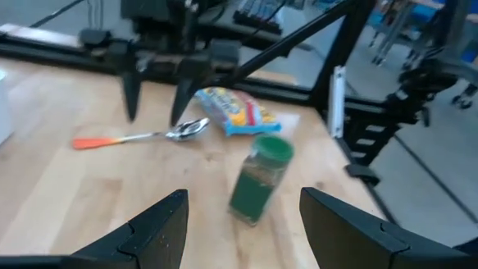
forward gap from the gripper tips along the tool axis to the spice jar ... 151 millimetres.
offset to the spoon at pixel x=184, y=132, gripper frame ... Left 64 millimetres, down 61 millimetres, forward 306 millimetres.
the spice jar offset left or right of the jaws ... Right 39 millimetres.
